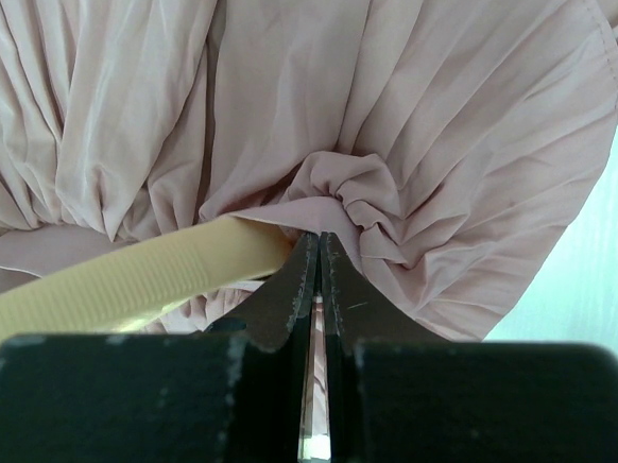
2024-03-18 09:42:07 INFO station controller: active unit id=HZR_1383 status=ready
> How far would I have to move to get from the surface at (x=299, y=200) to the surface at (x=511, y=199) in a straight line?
91 mm
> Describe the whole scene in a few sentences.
Soft pinkish-grey fabric with many folds and gathers fills most of the view. A pale yellow strip comes in from the left, and the dark jaws of a gripper meet at the cloth from below. A light, pale greenish surface shows at the right.
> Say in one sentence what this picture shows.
A dark gripper is up against a bunched, dusty-pink piece of cloth, with a pale yellow strip next to it.
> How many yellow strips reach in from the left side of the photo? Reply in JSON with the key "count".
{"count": 1}
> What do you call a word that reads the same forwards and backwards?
A palindrome
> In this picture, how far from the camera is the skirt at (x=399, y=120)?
166 mm
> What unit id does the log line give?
The unit id is HZR_1383.
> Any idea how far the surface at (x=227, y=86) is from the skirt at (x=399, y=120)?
74 mm
